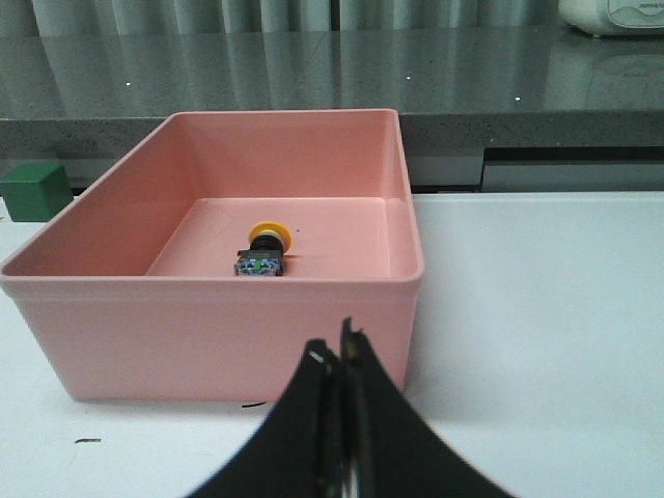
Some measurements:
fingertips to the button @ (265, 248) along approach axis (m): 0.303
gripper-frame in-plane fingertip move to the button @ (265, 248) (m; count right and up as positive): (-0.059, -0.090)
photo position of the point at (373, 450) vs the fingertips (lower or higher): lower
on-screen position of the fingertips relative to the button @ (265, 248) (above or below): below
